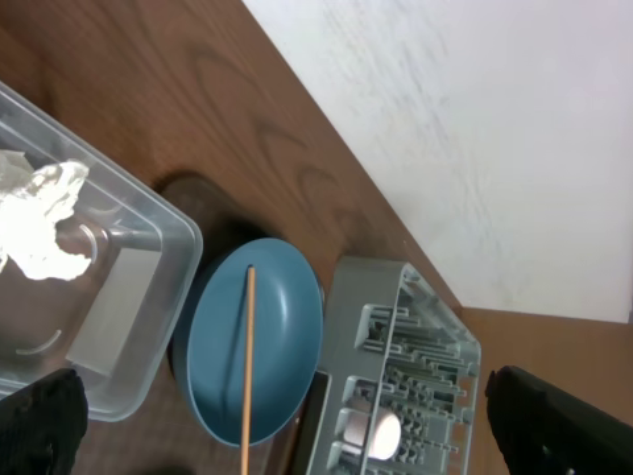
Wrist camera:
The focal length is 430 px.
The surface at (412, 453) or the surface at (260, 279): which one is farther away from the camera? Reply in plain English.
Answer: The surface at (412, 453) is farther.
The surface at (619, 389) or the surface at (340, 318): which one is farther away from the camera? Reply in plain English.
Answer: The surface at (619, 389) is farther.
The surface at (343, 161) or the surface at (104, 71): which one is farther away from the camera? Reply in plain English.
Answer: The surface at (343, 161) is farther.
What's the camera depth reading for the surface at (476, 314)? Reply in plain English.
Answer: 45.6 in from the camera.
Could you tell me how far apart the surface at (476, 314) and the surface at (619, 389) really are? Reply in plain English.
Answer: roughly 12.9 in
